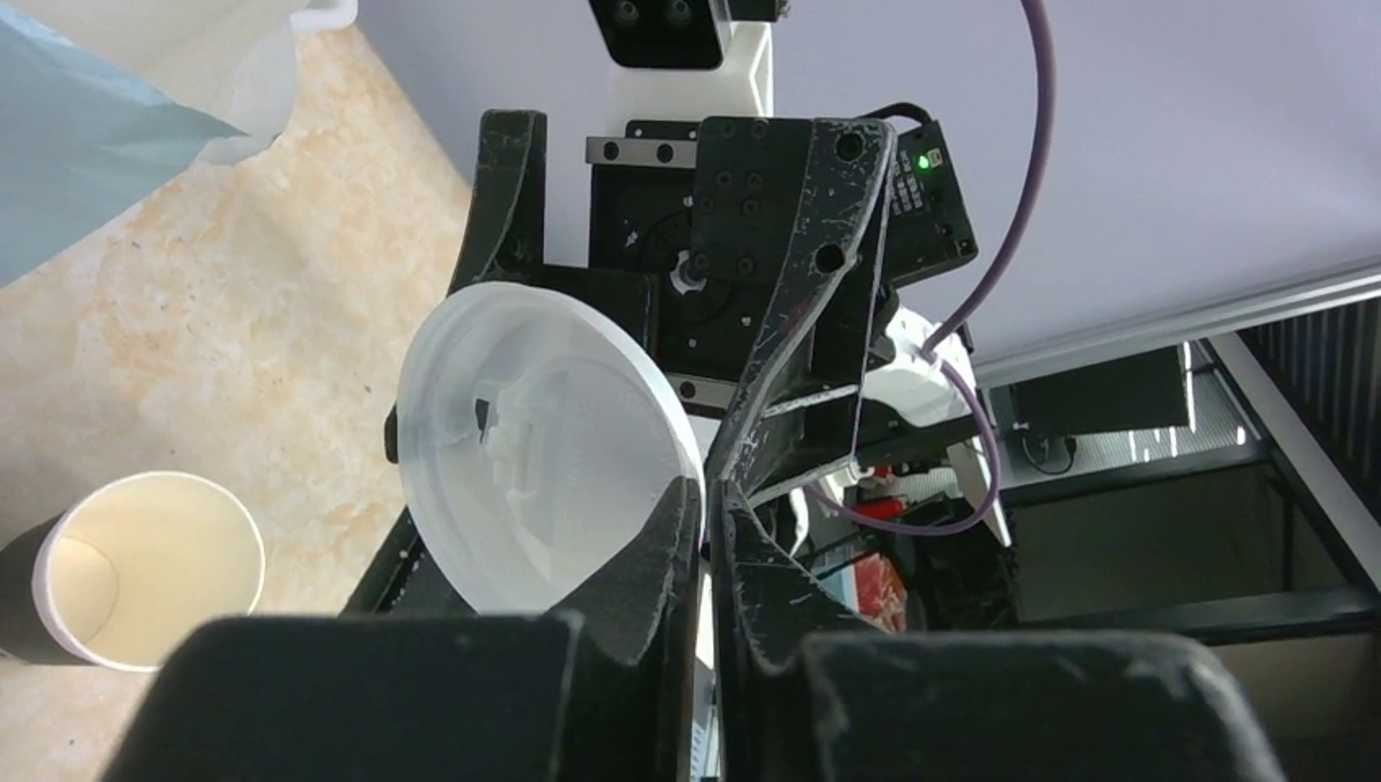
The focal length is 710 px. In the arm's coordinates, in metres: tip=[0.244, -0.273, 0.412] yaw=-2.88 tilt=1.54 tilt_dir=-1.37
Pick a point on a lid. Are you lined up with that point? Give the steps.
Lid: at (544, 424)
Spot straight below the gripper: (688, 486)
Gap right in the image ≈ -0.003 m
Gap up in the image ≈ 0.028 m
Image right, in the arm's axes = (cos(yaw), sin(yaw)) = (cos(-2.88), sin(-2.88)) = (-0.966, -0.259)
Image up, in the arm's axes = (-sin(yaw), cos(yaw)) = (0.259, -0.966)
Move = gap right * image right + gap up * image up = -0.003 * (-0.966, -0.259) + 0.028 * (0.259, -0.966) = (0.010, -0.026) m
Goal = tip + move = (0.244, -0.273) + (0.010, -0.026) = (0.254, -0.299) m
Length of the move = sqrt(0.010^2 + (-0.026)^2) = 0.028 m
Lined up (within 0.02 m)? 0.028 >= 0.02, so no
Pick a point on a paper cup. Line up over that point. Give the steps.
Paper cup: at (140, 566)
Spot straight below the gripper: (688, 486)
Gap right in the image ≈ 0.046 m, after correcting for the viewing angle (in raw pixels, the point is left of the landing spot)
Gap up in the image ≈ 0.072 m, after correcting for the viewing angle (in raw pixels, the point is below the landing spot)
Image right, in the arm's axes = (cos(yaw), sin(yaw)) = (cos(-2.88), sin(-2.88)) = (-0.966, -0.259)
Image up, in the arm's axes = (-sin(yaw), cos(yaw)) = (0.259, -0.966)
Move = gap right * image right + gap up * image up = 0.046 * (-0.966, -0.259) + 0.072 * (0.259, -0.966) = (-0.026, -0.081) m
Goal = tip + move = (0.244, -0.273) + (-0.026, -0.081) = (0.218, -0.354) m
Length of the move = sqrt((-0.026)^2 + (-0.081)^2) = 0.085 m
Lined up before the move (within 0.02 m)? 0.085 >= 0.02, so no
